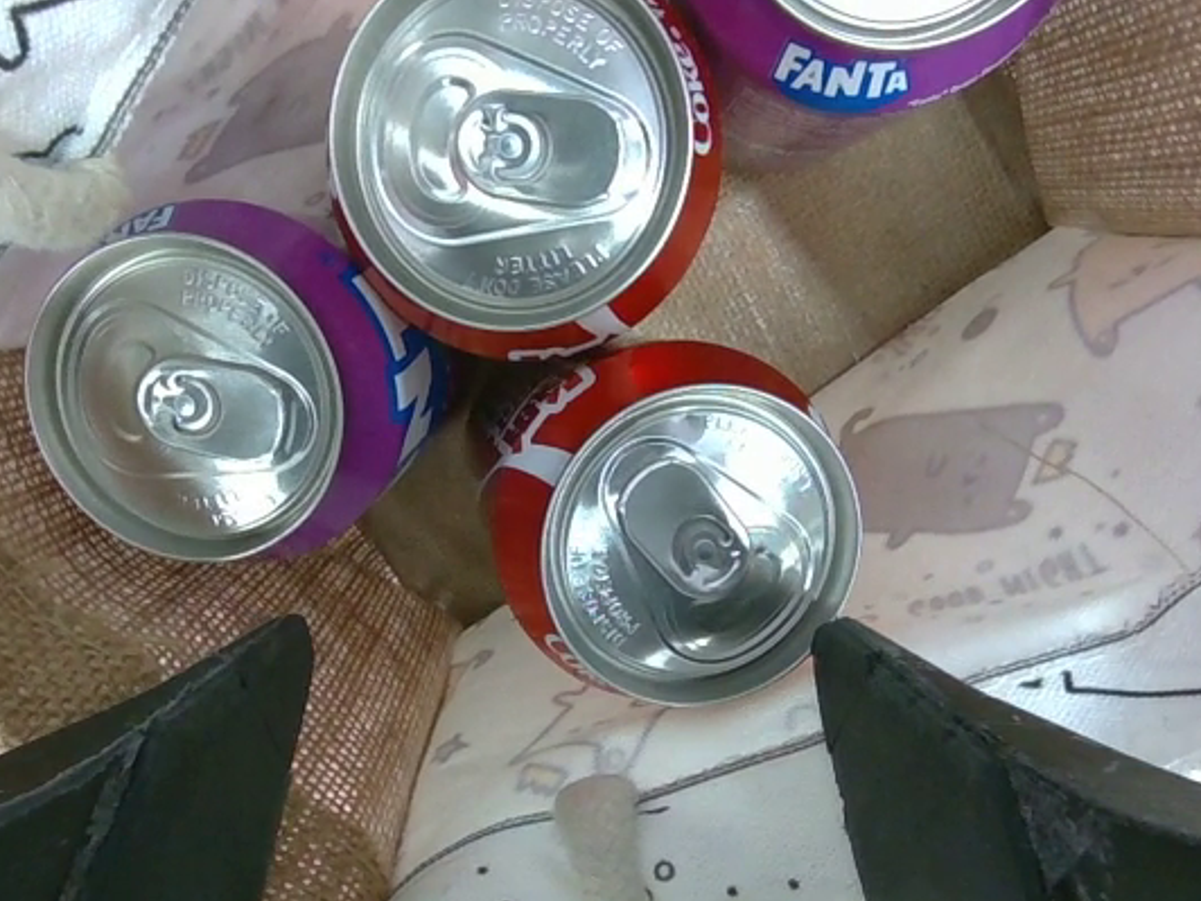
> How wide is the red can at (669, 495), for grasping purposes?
2.4 in, roughly.
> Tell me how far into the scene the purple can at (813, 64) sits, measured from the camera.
Roughly 5.1 in.
